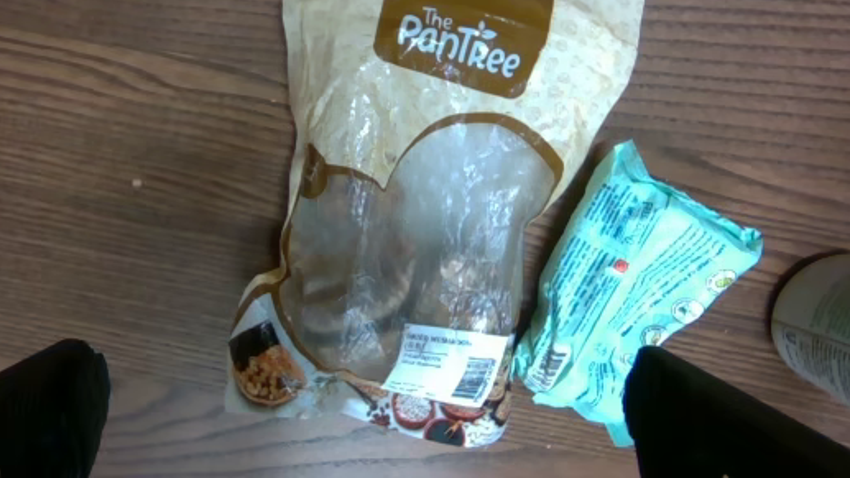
Estimate the left/right move needed to align the gripper with the teal packet. (in mm) Tell me briefly. Looks like 124 mm to the right.
Work out how far left or right the white printed label at pixel x=446, y=368 is from the claw. (in mm) Tell me briefly. Approximately 38 mm to the right.
how far do I still have to push forward to be even with the teal packet
(in mm) Tell me briefly. 119 mm or so.
Distance between end-effector fingertips and the bottle? (in mm) Tell me briefly. My estimate: 249 mm.
In the direction the gripper is pointing, how far off is the white printed label at pixel x=446, y=368? (in mm) Tell me briefly. About 100 mm along the axis.
